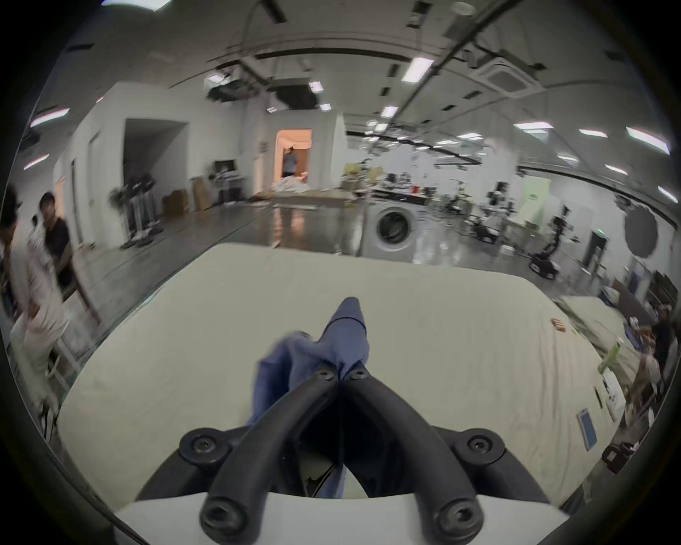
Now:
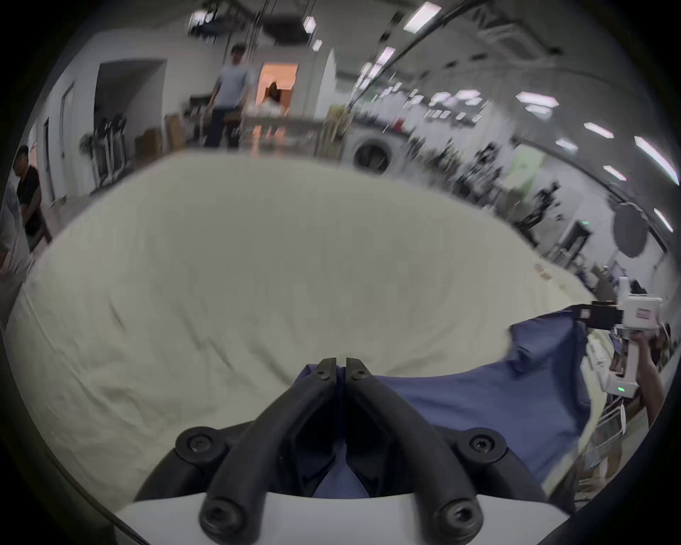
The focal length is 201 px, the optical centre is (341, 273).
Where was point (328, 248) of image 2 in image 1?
[382, 373]
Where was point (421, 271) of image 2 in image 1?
[449, 377]
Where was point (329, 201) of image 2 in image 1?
[373, 317]
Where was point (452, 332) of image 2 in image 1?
[469, 422]
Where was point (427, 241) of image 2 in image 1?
[453, 343]
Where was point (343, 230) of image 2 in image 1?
[389, 352]
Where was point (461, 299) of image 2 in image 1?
[479, 394]
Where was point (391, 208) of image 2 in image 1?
[422, 311]
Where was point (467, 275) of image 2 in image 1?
[485, 368]
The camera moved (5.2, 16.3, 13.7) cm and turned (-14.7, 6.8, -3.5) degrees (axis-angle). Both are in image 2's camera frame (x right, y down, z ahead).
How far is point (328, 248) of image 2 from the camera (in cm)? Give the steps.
Match in image 1: (382, 373)
Lens distortion: too large to triangulate
Depth ~ 34.3 cm
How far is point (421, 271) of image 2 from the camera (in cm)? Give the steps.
Match in image 1: (449, 377)
Lens distortion: too large to triangulate
Depth ~ 36.4 cm
